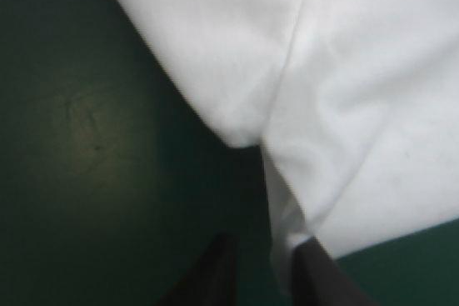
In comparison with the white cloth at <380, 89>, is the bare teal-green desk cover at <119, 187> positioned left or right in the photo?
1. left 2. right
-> 1
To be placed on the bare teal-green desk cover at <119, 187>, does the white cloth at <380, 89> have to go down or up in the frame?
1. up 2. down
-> 2
